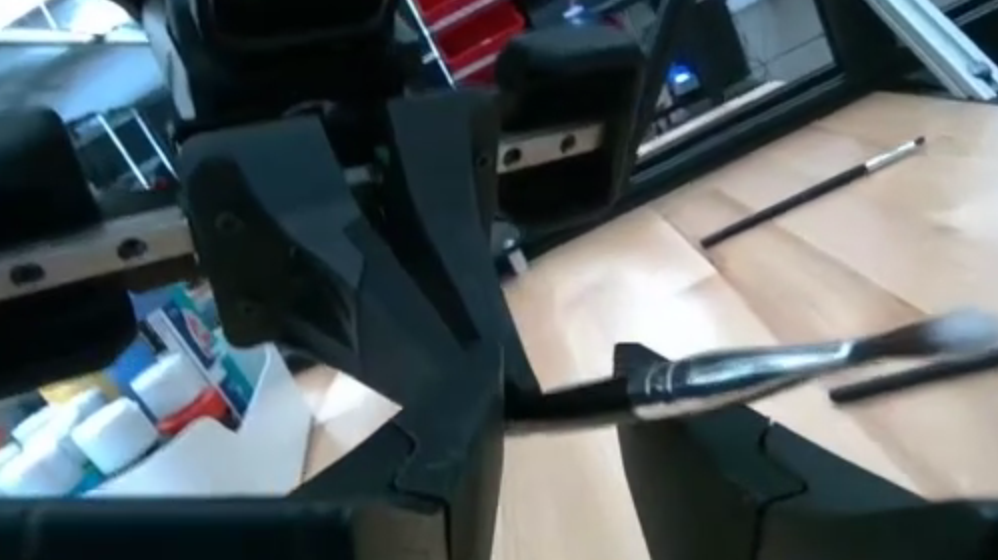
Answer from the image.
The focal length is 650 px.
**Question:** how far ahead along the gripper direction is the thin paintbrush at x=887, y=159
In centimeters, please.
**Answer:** 28.6 centimeters

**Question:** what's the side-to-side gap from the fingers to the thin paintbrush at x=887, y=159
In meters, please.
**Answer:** Right 0.217 meters

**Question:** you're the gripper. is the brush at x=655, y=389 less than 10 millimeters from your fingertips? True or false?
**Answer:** False

